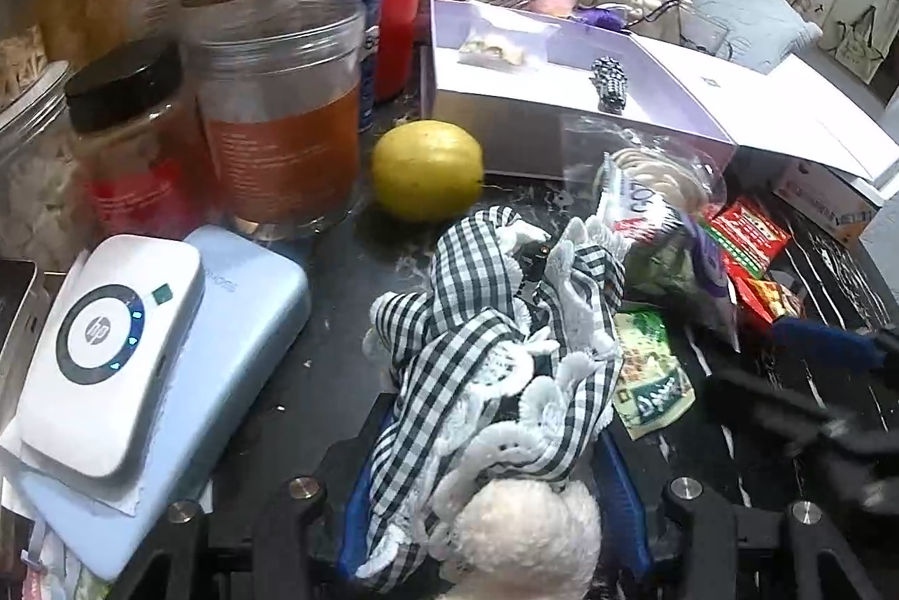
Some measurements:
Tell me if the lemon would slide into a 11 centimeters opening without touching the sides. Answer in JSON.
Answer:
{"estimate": true}
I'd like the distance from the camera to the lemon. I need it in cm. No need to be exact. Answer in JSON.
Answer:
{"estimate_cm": 20}
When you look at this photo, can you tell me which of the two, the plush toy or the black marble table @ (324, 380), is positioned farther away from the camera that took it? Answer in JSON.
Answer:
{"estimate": "black marble table"}
